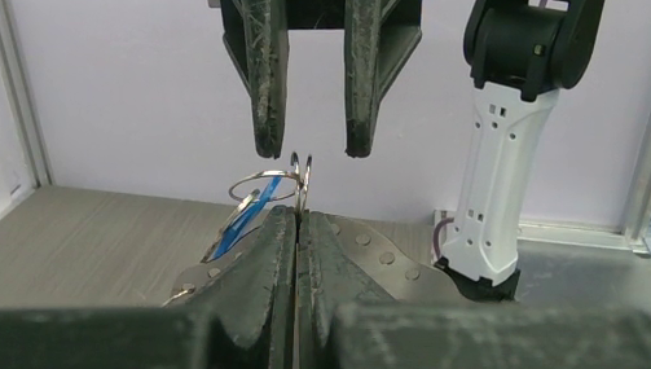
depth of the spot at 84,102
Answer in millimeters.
942 mm
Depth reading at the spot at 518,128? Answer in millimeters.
489 mm
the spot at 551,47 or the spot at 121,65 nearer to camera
The spot at 551,47
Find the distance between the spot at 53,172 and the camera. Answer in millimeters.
1029 mm
